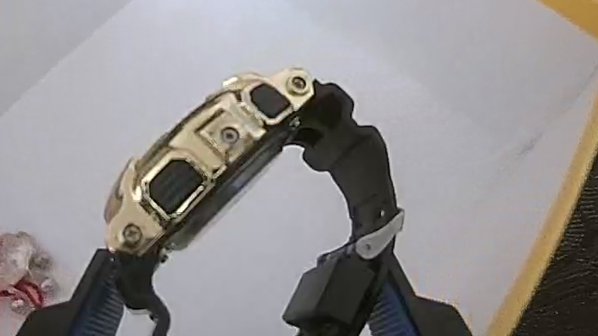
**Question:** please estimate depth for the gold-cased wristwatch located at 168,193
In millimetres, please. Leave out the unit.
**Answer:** 94

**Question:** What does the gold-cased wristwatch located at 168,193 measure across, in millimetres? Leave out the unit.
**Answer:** 17

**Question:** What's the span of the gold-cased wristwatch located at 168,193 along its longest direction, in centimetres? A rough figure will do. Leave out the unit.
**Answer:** 5

